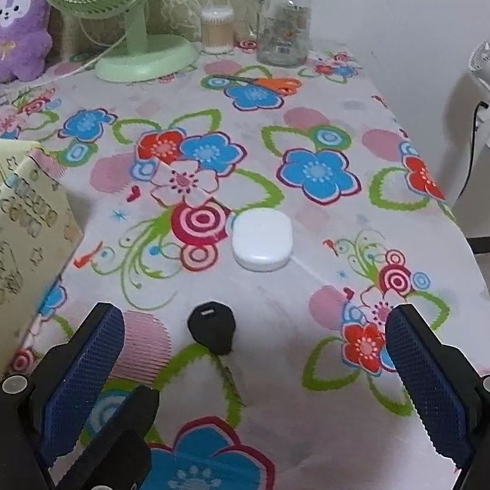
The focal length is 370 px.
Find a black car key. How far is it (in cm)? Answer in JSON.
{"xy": [212, 329], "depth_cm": 23.0}
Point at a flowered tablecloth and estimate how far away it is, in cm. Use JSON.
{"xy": [317, 427], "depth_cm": 18.6}
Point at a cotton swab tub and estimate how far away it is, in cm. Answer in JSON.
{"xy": [216, 27], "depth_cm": 55.1}
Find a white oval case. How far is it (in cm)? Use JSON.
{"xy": [261, 239], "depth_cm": 26.8}
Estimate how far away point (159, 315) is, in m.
0.240
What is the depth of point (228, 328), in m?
0.230
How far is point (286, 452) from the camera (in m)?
0.175
